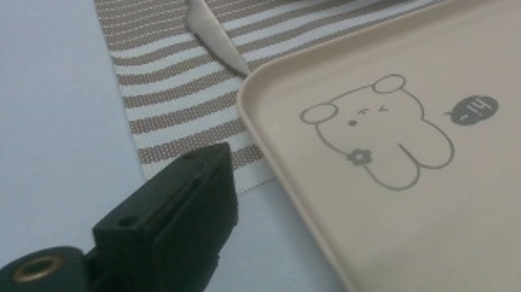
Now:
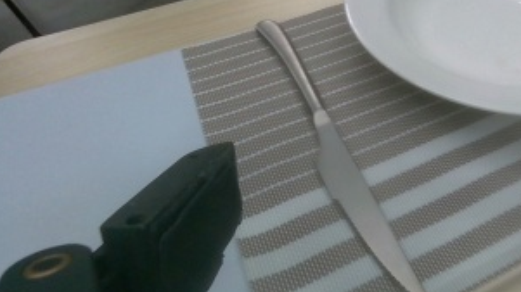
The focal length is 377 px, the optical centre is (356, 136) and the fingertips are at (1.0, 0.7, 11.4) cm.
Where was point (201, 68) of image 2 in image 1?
out of view
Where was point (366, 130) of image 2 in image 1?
[232, 3]
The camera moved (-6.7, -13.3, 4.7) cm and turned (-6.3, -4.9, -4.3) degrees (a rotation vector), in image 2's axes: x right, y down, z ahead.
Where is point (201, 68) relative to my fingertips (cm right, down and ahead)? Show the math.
Match in image 1: out of view, so can't triangulate
Depth ≈ 26.2 cm
Right of the camera = (x - centre x) * depth / focal length = (201 - 356) * 26.2 / 377 = -10.8 cm
Down from the camera = (y - centre y) * depth / focal length = (68 - 136) * 26.2 / 377 = -4.7 cm
Offset = (right, down, depth) - fingertips = (-10.8, -4.7, 26.2) - (1.0, 0.7, 11.4) = (-11.8, -5.4, 14.8) cm
Would the fingertips close on that exact spot? no
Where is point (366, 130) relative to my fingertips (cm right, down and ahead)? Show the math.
Match in image 1: (232, 3)
Lens distortion: small
Corrected for the turn = (232, 3) rotated by (6.3, 4.9, 4.3) degrees = (274, -50)
Shift in y = -50 - 130 = -180 px
Pixels from centre = -50 - 136 = -186 px
Depth = (focal length * move down - pixels from centre * move ahead) / shift = (377 * (-13.3) - (-186) * 4.7) / (-180) = (-5014.1 - (-874.2)) / (-180) = -4139.9 / (-180) = 23.0 cm
Right of the camera = (x - centre x) * depth / focal length = (366 - 356) * 23.0 / 377 = 0.6 cm
Down from the camera = (y - centre y) * depth / focal length = (130 - 136) * 23.0 / 377 = -0.4 cm
Offset = (right, down, depth) - fingertips = (0.6, -0.4, 23.0) - (1.0, 0.7, 11.4) = (-0.4, -1.1, 11.6) cm
Would the fingertips close on that exact spot? no
